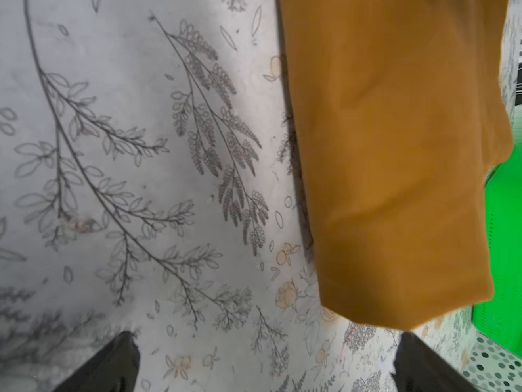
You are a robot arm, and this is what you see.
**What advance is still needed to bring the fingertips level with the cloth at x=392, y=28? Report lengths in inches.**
3 inches or so.

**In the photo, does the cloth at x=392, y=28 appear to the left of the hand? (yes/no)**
No

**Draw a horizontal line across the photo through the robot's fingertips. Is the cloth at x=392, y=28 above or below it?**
The cloth at x=392, y=28 appears above the robot's fingertips in the photo.

